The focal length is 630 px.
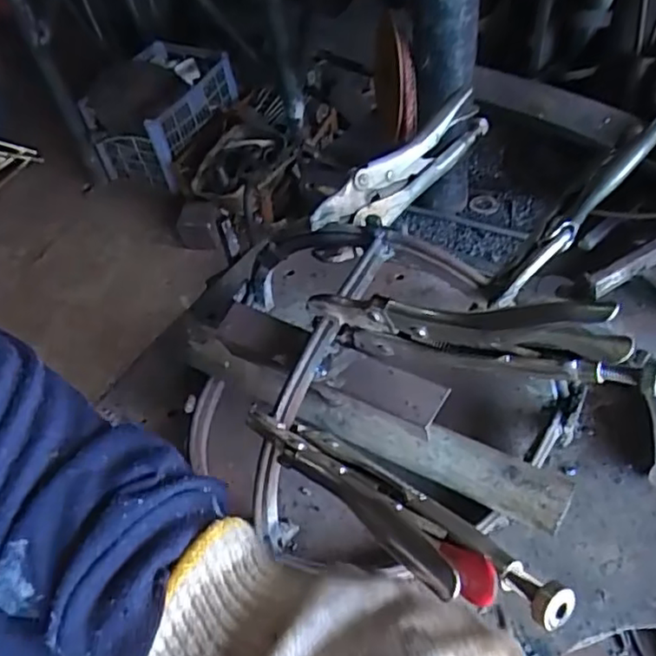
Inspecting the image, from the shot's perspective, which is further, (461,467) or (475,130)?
(475,130)

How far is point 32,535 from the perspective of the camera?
220 millimetres

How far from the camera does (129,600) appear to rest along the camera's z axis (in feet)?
0.686

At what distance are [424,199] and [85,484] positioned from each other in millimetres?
448

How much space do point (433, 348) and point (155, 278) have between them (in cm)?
170.3

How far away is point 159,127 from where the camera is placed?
1.904m

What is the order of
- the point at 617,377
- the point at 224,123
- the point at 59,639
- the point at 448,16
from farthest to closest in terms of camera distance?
the point at 224,123 → the point at 448,16 → the point at 617,377 → the point at 59,639

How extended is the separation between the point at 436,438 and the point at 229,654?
0.651 feet

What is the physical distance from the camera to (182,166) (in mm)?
1819

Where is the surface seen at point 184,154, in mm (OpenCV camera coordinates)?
(-434, -526, 1906)

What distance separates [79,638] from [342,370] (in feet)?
0.619

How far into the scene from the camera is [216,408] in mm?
474

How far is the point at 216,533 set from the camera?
23.4 cm

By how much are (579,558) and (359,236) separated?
23.1 cm

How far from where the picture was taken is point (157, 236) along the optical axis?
1.877m

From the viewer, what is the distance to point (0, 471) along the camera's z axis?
0.228 metres

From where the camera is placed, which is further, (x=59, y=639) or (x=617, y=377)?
(x=617, y=377)

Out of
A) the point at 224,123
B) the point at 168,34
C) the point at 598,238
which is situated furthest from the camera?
the point at 168,34

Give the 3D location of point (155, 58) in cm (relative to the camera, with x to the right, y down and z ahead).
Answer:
(-59.7, -93.4, 218.9)

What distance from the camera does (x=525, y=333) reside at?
27.7 centimetres

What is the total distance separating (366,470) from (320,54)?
1873 millimetres

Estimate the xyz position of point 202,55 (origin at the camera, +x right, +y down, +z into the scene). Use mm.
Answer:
(-418, -910, 2108)

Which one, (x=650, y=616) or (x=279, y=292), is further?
(x=279, y=292)
